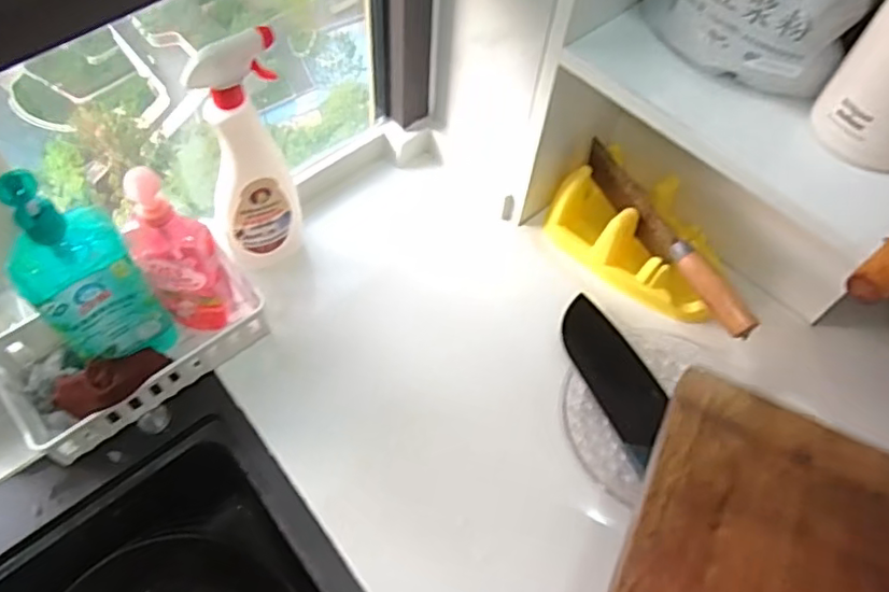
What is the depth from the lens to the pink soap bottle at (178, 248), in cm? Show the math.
Opposite edges: (126, 173), (225, 327)
Physical span parallel to the image plane ≈ 18.5 cm
Span in the image = √((225 - 126)² + (327 - 173)²) = 183 px
Focal length ≈ 650 px
Distance from the camera = focal length × physical span / span in the image = 650 × 18.5 / 183 = 65.7 cm
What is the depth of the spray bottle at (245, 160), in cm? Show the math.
Opposite edges: (225, 37), (263, 265)
Physical span parallel to the image plane ≈ 23.6 cm
Span in the image = √((263 - 225)² + (265 - 37)²) = 231 px
Distance from the camera = focal length × physical span / span in the image = 650 × 23.6 / 231 = 66.4 cm
